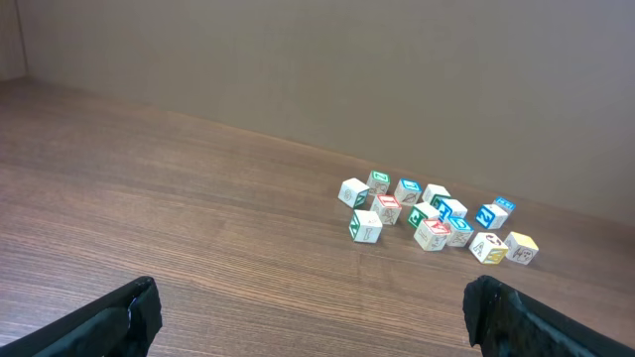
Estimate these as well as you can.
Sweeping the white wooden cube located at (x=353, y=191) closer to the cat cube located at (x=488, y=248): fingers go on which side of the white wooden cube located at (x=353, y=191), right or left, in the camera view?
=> Left
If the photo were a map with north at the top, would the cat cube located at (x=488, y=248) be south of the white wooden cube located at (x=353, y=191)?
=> Yes
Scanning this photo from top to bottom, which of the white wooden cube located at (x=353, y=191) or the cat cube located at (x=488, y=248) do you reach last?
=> The cat cube
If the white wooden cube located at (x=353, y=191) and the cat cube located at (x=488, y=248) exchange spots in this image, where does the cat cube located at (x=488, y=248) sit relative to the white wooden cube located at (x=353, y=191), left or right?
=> Left
